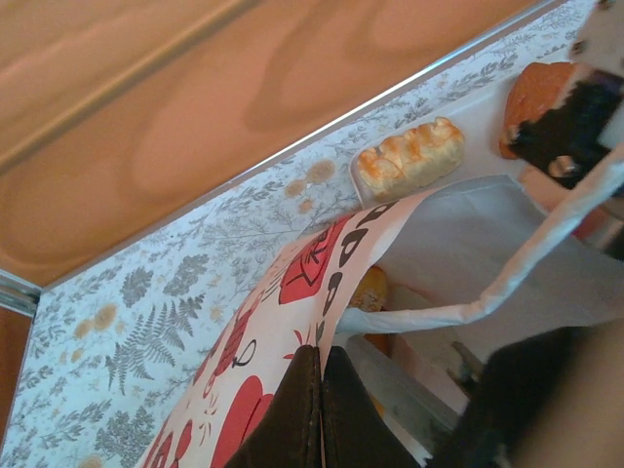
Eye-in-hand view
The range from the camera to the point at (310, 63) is 505 mm.
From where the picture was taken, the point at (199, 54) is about 463 mm away.
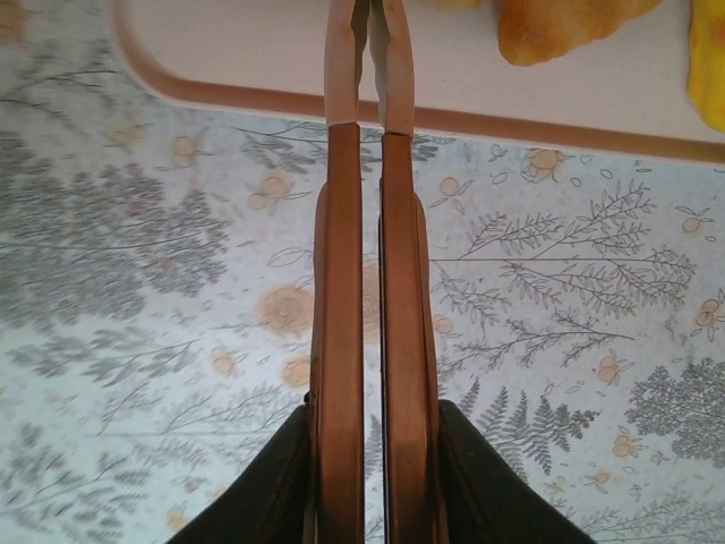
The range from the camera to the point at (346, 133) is 97 mm.
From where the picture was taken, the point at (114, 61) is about 202 mm away.
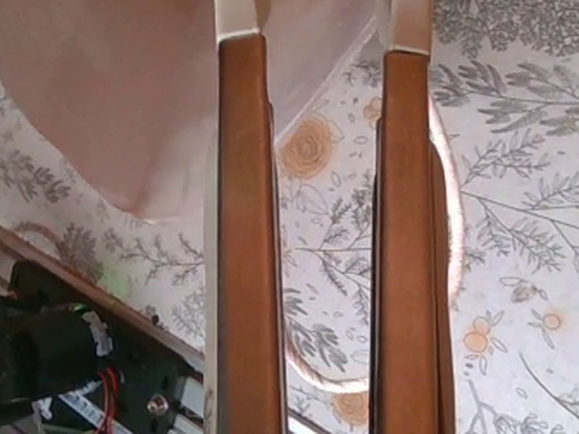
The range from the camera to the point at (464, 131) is 361 mm.
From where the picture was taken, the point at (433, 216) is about 92 mm away.
